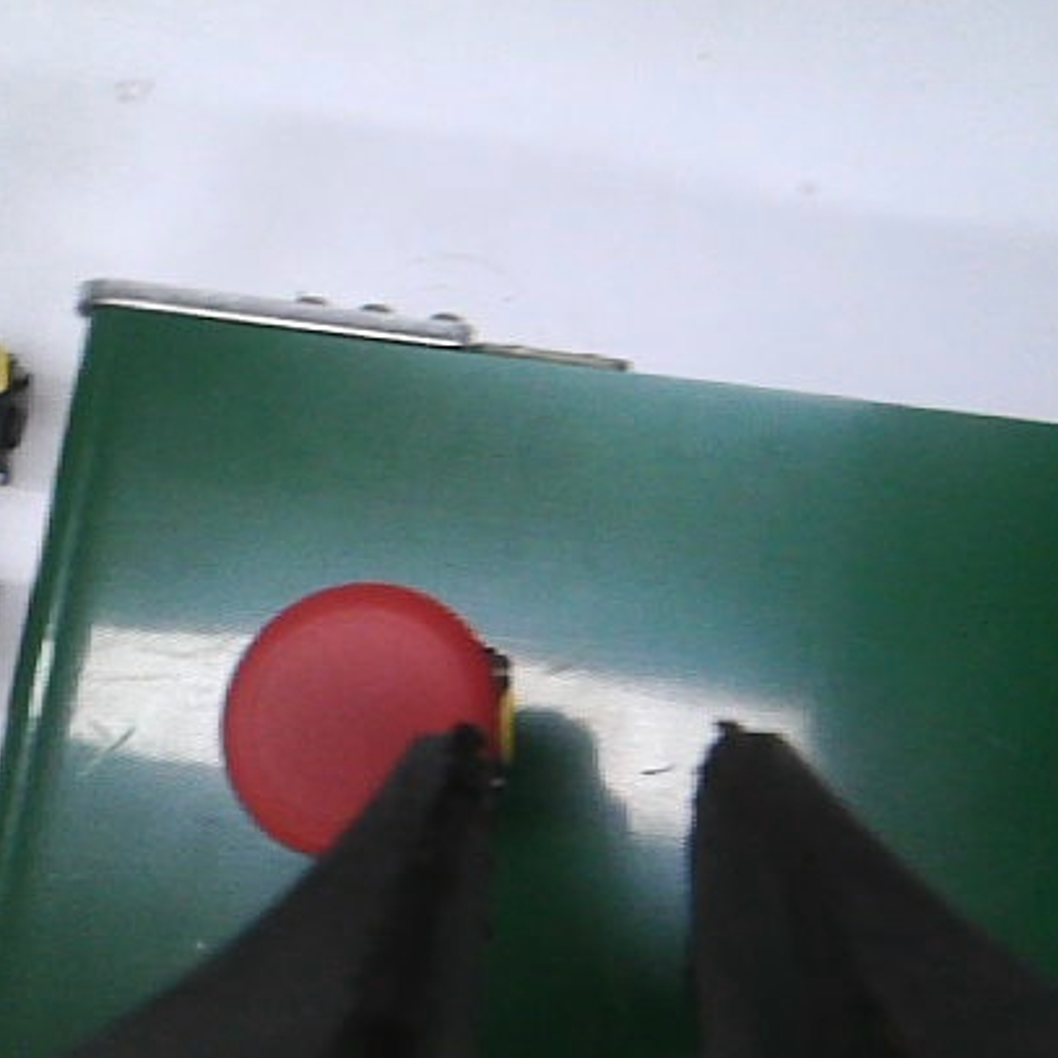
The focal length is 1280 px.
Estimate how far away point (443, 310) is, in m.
0.34
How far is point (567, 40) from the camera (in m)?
0.35
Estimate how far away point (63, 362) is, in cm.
32.5
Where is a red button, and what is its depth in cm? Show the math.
Pixel: (365, 671)
Edges: (231, 773), (471, 633)
Span in pixels = sqrt((471 - 231)^2 + (773 - 633)^2) = 278 px
True span ≈ 3.2 cm
Depth = focal length * true span / span in pixels = 1280 * 3.2 / 278 = 14.7 cm
